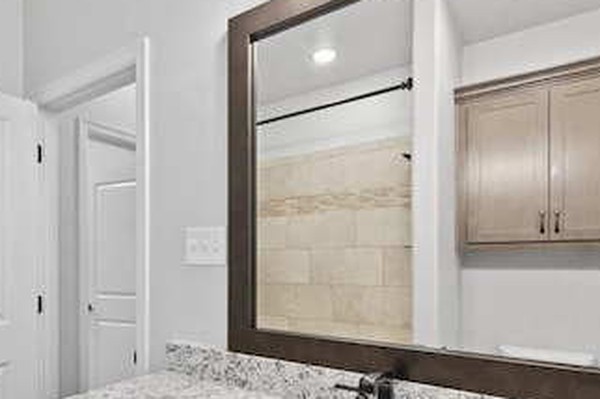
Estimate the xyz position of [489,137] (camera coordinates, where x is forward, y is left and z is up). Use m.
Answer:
(1.04, -0.35, 0.11)

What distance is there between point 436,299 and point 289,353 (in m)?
0.39

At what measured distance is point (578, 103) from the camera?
97cm

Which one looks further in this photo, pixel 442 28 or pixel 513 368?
pixel 442 28

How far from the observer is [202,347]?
4.34 feet

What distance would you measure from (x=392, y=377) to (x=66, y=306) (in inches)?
81.2

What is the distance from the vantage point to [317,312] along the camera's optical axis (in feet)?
3.89

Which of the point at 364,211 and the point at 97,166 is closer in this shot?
the point at 364,211

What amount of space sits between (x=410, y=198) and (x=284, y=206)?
1.05ft

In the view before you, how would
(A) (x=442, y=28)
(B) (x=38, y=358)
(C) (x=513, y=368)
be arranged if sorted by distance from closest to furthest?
(C) (x=513, y=368) < (A) (x=442, y=28) < (B) (x=38, y=358)

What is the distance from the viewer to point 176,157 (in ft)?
4.89

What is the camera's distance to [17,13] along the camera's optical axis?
82.4 inches

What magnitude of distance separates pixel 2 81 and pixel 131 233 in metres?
1.04

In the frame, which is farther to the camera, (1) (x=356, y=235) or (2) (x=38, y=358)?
(2) (x=38, y=358)

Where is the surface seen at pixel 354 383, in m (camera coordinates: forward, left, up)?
(1.07, -0.12, -0.43)

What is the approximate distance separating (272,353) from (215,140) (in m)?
0.65

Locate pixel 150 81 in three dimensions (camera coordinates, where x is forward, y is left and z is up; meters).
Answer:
(1.57, 0.53, 0.40)

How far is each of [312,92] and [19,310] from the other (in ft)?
4.97

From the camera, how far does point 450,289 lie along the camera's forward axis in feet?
3.43

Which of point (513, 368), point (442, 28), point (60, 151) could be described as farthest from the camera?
point (60, 151)

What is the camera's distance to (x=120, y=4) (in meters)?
1.71

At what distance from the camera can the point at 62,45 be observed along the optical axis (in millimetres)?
1910

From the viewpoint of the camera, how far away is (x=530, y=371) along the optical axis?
0.95 m
